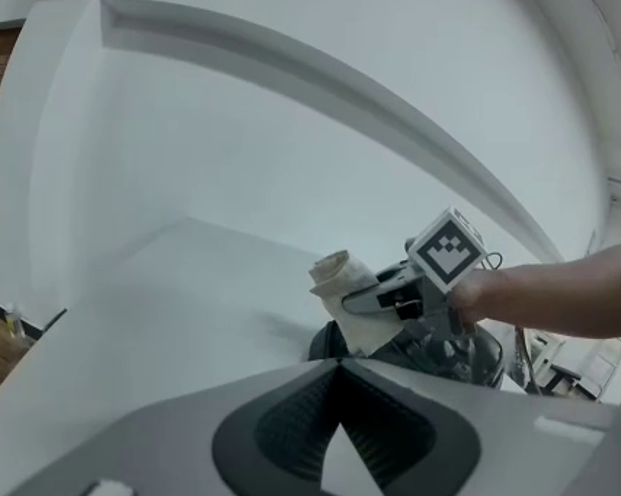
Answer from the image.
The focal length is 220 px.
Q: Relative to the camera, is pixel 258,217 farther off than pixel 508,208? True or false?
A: False
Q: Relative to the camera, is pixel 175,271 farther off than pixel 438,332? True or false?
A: True
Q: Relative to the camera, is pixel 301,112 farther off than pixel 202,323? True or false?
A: True
